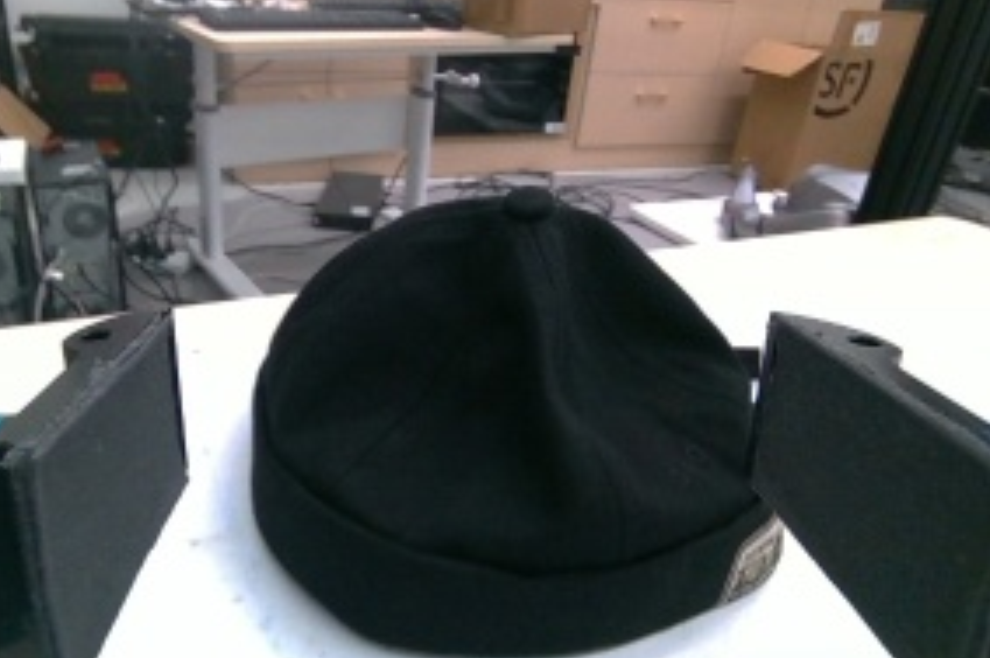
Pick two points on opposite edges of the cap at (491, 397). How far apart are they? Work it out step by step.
Real size ≈ 14.3 cm
Endpoints: (452, 205), (543, 651)
Size in pixels = √((543 − 452)² + (651 − 205)²) = 455 px
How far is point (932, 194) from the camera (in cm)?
129.1
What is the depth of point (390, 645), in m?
0.225
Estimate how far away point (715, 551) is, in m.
0.221
